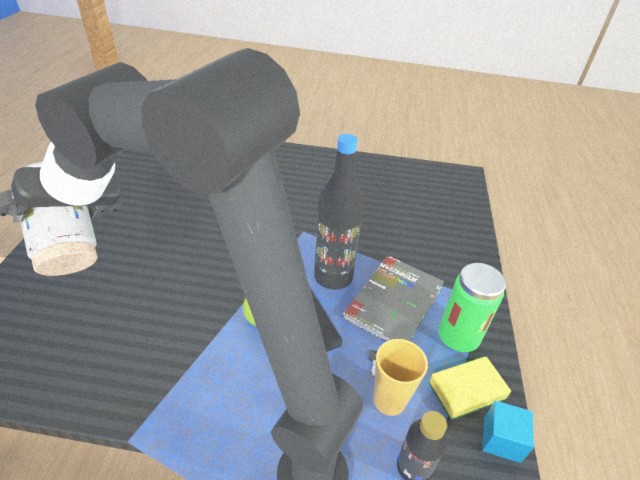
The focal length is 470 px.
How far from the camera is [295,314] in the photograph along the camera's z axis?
385mm

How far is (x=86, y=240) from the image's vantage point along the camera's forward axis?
0.545 m

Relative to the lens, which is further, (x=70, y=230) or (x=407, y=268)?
(x=407, y=268)

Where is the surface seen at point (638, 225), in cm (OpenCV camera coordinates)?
(146.9, -6.8, 214.9)

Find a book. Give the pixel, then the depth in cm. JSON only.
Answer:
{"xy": [394, 301], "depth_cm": 84.7}

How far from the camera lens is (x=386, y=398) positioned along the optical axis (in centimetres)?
66.5

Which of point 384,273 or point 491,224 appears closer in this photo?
point 384,273

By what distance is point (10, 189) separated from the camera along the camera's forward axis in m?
2.111

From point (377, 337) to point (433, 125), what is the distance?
2.184 meters

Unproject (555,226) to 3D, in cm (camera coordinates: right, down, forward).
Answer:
(106.6, -6.0, 211.1)

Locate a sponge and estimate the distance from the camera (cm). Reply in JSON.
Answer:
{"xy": [468, 387], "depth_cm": 71.2}

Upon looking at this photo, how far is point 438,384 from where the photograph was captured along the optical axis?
715 mm

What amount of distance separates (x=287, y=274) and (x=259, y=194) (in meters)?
0.074

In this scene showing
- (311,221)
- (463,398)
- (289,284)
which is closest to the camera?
(289,284)

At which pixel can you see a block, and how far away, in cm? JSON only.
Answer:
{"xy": [508, 431], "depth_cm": 63.9}

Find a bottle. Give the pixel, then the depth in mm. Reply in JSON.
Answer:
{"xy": [339, 220], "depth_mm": 762}

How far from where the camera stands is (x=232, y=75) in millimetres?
287

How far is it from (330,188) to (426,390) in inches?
13.90

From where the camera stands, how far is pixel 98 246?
93.3 centimetres

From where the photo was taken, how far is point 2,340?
765 mm

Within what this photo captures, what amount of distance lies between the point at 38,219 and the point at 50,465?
1056 mm
